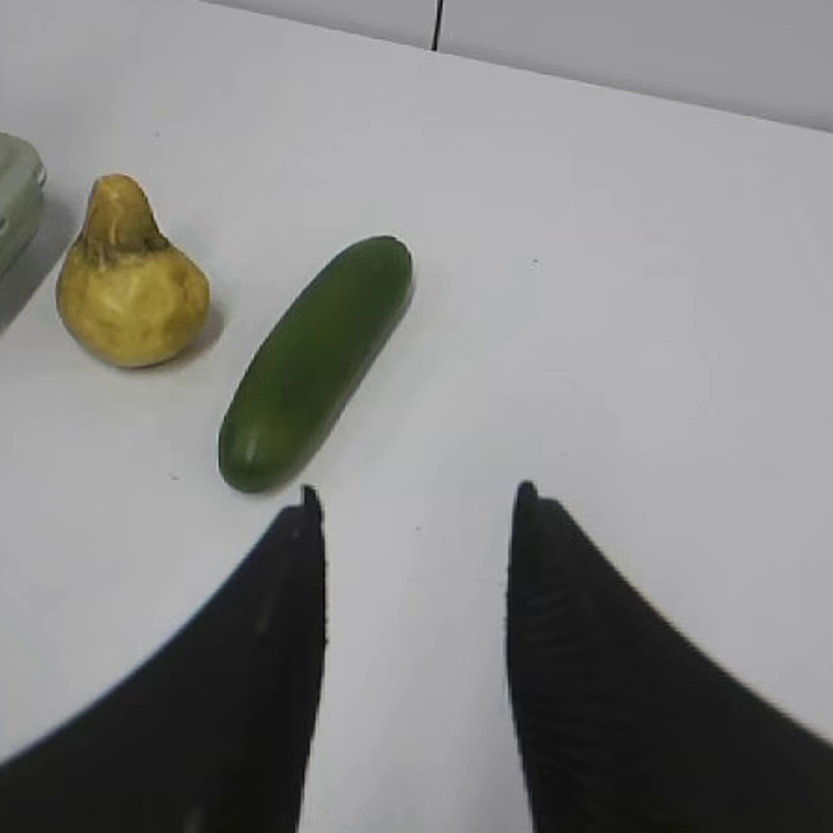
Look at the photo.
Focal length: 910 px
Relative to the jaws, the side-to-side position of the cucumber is 4 centimetres to the left.
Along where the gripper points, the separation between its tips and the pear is 31 centimetres.
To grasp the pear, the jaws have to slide left.
